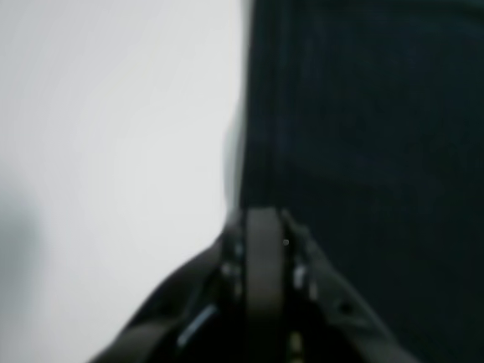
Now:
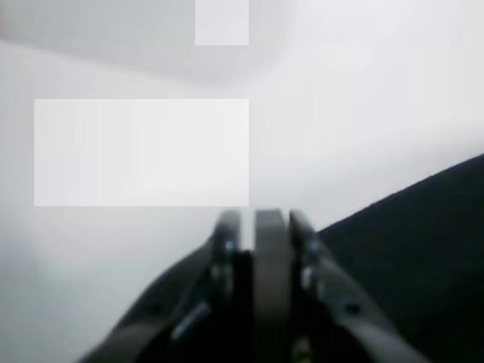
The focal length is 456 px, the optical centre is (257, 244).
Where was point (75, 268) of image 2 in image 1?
[218, 33]
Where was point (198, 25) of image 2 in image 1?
out of view
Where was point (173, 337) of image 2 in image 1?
on the gripper
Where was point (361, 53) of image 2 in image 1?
out of view
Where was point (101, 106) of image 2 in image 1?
out of view
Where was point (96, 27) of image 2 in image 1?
out of view
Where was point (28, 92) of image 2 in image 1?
out of view
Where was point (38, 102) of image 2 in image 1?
out of view
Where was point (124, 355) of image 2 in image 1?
on the gripper
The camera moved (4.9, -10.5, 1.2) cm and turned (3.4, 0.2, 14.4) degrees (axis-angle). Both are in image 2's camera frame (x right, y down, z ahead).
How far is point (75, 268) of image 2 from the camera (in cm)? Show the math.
Match in image 1: (218, 33)
Lens distortion: small
Without the rotation = (218, 33) rotated by (-3.4, -0.2, -14.4) degrees = (171, 81)
Disparity in y = 81 - 268 = -187 px
Pixels from centre = 81 - 244 = -163 px
Depth = (focal length · move down - pixels from centre · move ahead) / disparity = (456 · (-10.5) - (-163) · 1.2) / (-187) = (-4788 - (-195.6)) / (-187) = -4592.4 / (-187) = 24.6 cm
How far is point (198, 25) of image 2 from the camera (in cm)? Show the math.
Match in image 1: out of view, so can't triangulate
Depth by eye ≈ 27.4 cm
